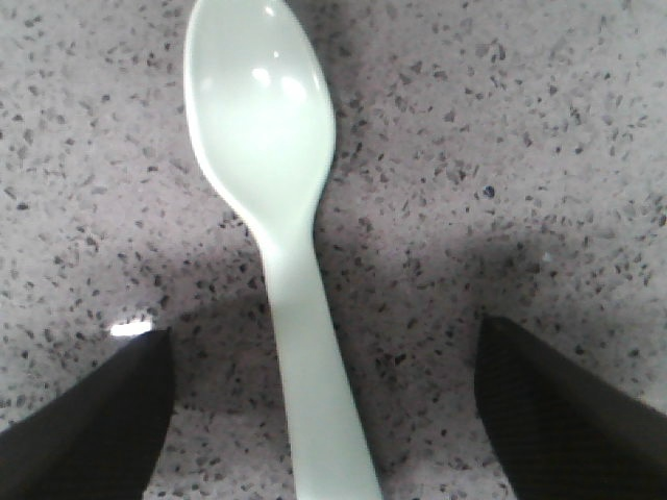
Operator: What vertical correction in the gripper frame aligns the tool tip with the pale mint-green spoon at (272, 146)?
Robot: 4.6cm up
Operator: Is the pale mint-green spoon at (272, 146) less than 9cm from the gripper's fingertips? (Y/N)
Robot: Y
